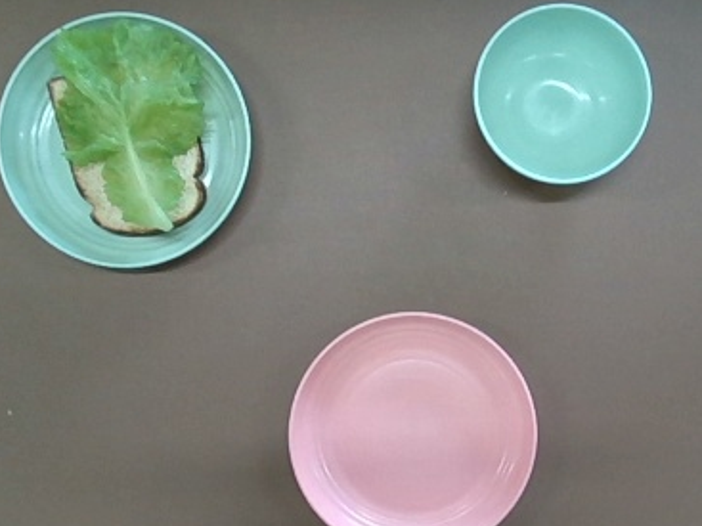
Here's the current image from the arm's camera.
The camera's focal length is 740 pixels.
Q1. Give the depth of the spot at (50, 446) relative to the camera. Tell me briefly.
A1. About 62.9 centimetres from the camera.

Q2. what's the real distance the spot at (127, 35) to the spot at (473, 129)
Tell me briefly.
A2. Looks like 28.2 centimetres.

Q3. How far does the camera sit from the spot at (454, 2)? Tell me briefly.
A3. Approximately 62.1 centimetres.

Q4. How far does the camera sit from the spot at (647, 421)? Tell me briefly.
A4. 59.1 centimetres or so.

Q5. depth of the spot at (127, 35)
Tell me briefly.
A5. About 61.1 centimetres from the camera.

